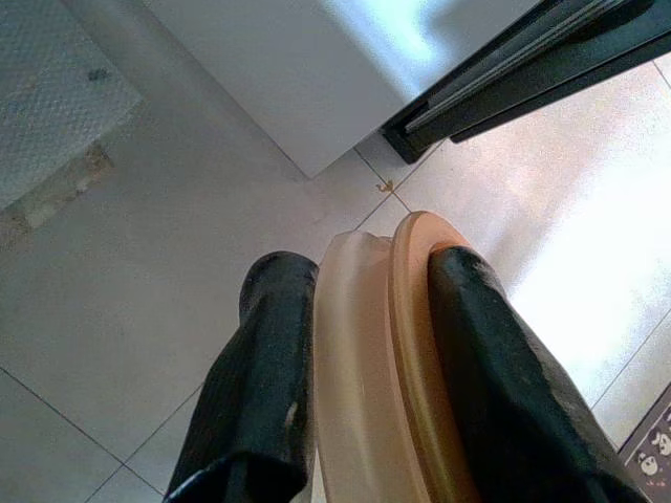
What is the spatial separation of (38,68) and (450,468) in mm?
712

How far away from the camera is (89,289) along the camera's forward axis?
60.5 cm

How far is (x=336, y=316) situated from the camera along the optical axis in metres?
0.079

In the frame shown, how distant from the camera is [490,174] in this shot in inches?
30.00

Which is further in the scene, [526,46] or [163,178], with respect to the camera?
[163,178]

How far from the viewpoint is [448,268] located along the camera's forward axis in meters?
0.087

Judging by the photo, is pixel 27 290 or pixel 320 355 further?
pixel 27 290

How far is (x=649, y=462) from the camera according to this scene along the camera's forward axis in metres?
0.875

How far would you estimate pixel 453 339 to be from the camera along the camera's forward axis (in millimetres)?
73

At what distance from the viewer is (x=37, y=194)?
578 millimetres

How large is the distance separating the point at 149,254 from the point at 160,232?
0.119ft

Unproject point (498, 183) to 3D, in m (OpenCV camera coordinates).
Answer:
(0.289, -0.127, 0.767)

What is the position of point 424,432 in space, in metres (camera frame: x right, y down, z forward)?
(0.013, 0.028, 0.066)

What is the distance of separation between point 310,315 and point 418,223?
42mm

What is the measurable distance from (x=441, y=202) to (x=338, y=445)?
0.707 m

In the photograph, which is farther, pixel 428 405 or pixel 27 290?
pixel 27 290

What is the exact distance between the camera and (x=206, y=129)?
628 mm

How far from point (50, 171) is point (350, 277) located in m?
0.643

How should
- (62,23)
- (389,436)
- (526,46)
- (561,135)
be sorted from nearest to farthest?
1. (389,436)
2. (526,46)
3. (62,23)
4. (561,135)

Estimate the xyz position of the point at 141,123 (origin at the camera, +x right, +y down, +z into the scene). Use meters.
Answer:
(-0.283, -0.188, 0.604)

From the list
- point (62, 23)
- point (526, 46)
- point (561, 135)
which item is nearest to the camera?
point (526, 46)

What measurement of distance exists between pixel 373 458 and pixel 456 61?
22.4 cm

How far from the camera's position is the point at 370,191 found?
2.321 ft
